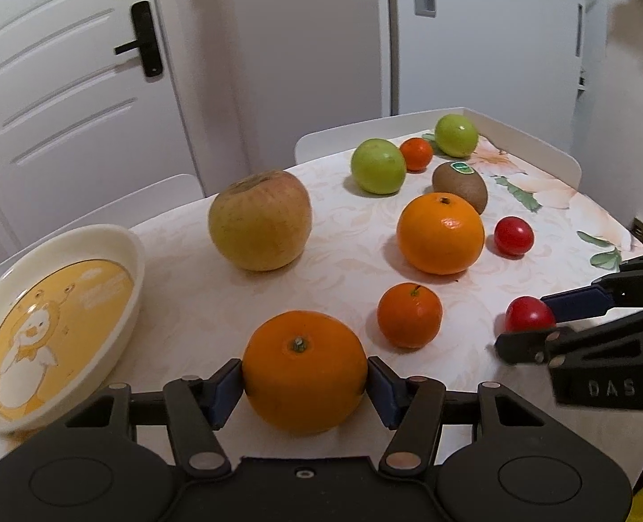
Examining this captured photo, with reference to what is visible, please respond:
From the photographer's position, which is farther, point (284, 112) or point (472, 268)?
point (284, 112)

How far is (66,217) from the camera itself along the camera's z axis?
944 mm

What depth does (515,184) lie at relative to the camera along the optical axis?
1.080 feet

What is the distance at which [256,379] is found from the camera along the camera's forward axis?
12.8 centimetres

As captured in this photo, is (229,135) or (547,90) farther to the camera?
(229,135)

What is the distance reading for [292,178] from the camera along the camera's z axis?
8.76 inches

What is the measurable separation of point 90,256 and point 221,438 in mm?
216

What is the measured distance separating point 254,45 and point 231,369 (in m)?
0.88

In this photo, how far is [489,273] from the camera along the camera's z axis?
0.743 ft

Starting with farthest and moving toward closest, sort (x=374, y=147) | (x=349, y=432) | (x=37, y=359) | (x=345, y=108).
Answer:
(x=345, y=108) > (x=374, y=147) > (x=37, y=359) > (x=349, y=432)

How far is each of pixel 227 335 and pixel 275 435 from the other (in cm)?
7.2

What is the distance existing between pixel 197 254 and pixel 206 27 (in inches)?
40.10

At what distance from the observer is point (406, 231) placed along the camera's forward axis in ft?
0.71

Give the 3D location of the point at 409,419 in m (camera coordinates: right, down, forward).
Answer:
(0.023, 0.040, 0.076)

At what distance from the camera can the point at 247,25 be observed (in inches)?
28.08

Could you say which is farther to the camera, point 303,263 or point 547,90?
point 547,90

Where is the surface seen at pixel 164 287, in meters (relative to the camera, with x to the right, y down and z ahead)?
(-0.119, 0.019, 0.233)

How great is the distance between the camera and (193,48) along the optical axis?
2.894 ft

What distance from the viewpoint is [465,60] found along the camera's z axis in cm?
47.6

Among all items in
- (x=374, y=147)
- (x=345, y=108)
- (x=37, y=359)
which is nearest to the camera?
(x=37, y=359)

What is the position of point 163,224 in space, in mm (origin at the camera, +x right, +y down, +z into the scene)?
(-151, -37, 294)

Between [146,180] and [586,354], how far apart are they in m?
1.26

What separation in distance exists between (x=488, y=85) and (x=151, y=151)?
1038 millimetres
